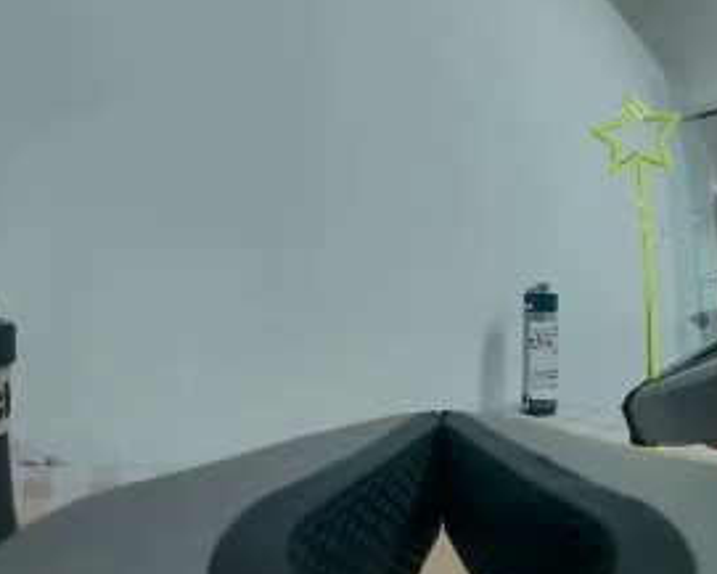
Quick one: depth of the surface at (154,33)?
Around 477 millimetres.
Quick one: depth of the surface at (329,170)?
Around 620 millimetres.
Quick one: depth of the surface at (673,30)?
Around 1838 millimetres.
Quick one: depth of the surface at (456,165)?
Around 762 millimetres.
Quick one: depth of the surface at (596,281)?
Around 1053 millimetres.
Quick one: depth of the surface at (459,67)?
Around 768 millimetres.
